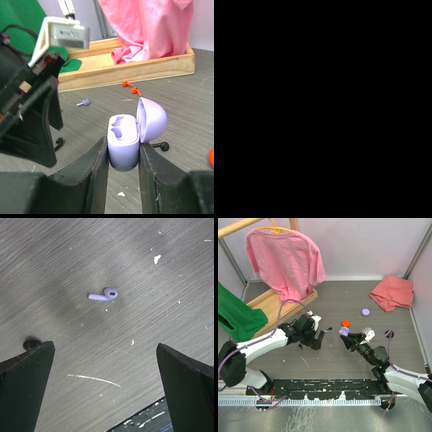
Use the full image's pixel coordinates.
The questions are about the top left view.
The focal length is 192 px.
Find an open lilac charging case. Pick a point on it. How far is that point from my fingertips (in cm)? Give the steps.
Where the fingertips would meet: at (123, 142), depth ≈ 14.9 cm
Open lilac charging case: at (123, 140), depth ≈ 11.7 cm
Forward = object depth - fingertip depth = 11.7 - 14.9 = -3.2 cm
Right of the fingertips ≈ 0.1 cm
Down from the fingertips ≈ -0.5 cm
Distance = √(forward² + right² + down²) = √((-3.2)² + 0.1² + (-0.5)²) = 3.2 cm
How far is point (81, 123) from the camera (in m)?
0.428
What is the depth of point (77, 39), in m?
0.201
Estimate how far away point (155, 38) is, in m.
0.459
